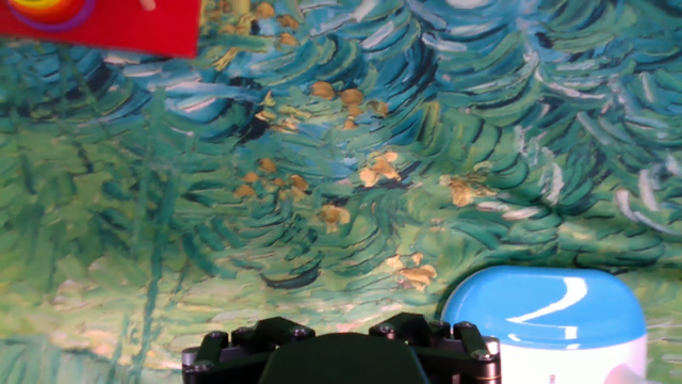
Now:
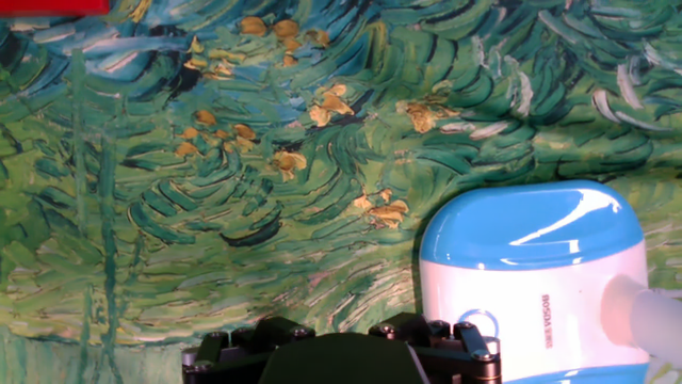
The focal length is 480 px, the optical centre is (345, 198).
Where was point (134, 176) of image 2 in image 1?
[192, 209]
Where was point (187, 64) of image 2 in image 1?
[257, 115]
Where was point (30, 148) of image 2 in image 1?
[100, 170]
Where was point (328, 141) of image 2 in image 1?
[373, 201]
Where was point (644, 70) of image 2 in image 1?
[664, 178]
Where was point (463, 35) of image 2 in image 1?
[507, 124]
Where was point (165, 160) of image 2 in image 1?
[223, 198]
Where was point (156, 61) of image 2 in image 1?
[231, 108]
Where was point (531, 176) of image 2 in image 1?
[551, 260]
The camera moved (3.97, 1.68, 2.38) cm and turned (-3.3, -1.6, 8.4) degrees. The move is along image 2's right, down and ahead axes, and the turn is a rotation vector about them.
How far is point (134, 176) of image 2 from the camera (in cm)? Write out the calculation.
Same point in image 1: (192, 209)
Lens distortion: small
Without the rotation = (192, 209) rotated by (3.3, 1.6, -8.4) degrees = (208, 203)
Parallax in x = 208 - 134 = 74 px
Pixels from centre = 208 - 345 = -137 px
Depth = (focal length * move right - pixels from centre * move ahead) / parallax = (480 * 3.97 - (-137) * 2.38) / 74 = (1905.6 - (-326.06)) / 74 = 2231.66 / 74 = 30.2 cm
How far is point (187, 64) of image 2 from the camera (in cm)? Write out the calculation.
Same point in image 1: (257, 115)
Lens distortion: small
Without the rotation = (257, 115) rotated by (3.3, 1.6, -8.4) degrees = (257, 100)
Parallax in x = 257 - 187 = 70 px
Pixels from centre = 257 - 345 = -88 px
Depth = (focal length * move right - pixels from centre * move ahead) / parallax = (480 * 3.97 - (-88) * 2.38) / 70 = (1905.6 - (-209.44)) / 70 = 2115.04 / 70 = 30.2 cm
